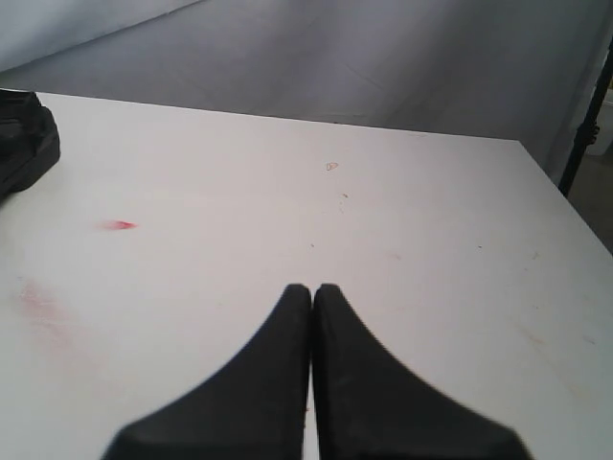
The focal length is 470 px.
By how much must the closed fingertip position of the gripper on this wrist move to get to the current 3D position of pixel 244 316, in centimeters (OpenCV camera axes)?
(-4.8, 4.6, 24.0)

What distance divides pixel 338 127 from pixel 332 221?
9.31 inches

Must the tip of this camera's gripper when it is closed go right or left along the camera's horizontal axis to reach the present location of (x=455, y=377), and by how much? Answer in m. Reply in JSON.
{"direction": "right", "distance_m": 0.104}

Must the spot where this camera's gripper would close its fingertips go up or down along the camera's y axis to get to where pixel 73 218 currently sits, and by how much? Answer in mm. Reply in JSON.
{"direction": "up", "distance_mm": 27}

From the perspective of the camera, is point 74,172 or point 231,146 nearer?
point 74,172

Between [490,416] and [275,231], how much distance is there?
23.6cm

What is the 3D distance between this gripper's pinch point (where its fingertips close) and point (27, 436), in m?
0.24

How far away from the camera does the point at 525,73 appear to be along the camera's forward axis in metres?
0.95

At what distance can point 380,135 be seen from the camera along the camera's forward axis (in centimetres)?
66.8

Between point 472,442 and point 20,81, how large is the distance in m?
1.09

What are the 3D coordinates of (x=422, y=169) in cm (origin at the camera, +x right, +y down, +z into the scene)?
(14.7, -5.3, 59.5)

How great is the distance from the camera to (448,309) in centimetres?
39.1

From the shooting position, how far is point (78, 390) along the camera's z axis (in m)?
0.29

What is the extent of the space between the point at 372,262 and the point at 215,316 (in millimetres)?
153

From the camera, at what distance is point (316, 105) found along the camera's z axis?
982mm

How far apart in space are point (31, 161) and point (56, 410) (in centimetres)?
26.3

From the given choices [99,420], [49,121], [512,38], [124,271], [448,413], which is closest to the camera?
[448,413]

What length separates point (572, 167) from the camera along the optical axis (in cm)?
97.4

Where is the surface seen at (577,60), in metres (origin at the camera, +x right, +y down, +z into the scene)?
(0.529, -0.294, 0.929)

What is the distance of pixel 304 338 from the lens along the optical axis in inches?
3.54

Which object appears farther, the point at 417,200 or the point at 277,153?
the point at 277,153

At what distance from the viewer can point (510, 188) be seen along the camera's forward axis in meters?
0.58

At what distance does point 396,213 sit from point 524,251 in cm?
13.0

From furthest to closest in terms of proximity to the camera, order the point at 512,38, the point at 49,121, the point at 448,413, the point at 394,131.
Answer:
the point at 512,38 → the point at 394,131 → the point at 49,121 → the point at 448,413

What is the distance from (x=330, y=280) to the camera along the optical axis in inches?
15.91

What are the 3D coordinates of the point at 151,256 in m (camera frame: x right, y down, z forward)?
(-0.131, 0.038, 0.404)

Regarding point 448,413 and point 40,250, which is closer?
point 448,413
